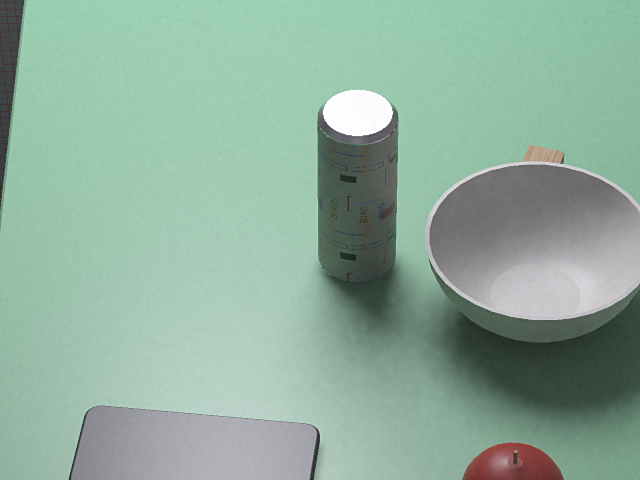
Query: Camera distance of the bowl located at (536, 249)?
[1] 0.87 m [2] 1.86 m [3] 1.28 m
Result: 2
Query: is the can located at (357, 185) closer than 3 m to the camera
[1] Yes [2] No
Result: 1
Query: Given 4.1 m, is the point at (582, 48) nearer the camera than that?
[1] Yes [2] No
Result: 1
Query: So how far away from us is the point at (582, 87) in this picture?
[1] 0.58 m [2] 1.07 m [3] 2.00 m
Result: 3
Query: how far away is the point at (588, 303) from the camera in this shot
[1] 2.81 m [2] 6.61 m [3] 1.83 m [4] 4.31 m
Result: 3
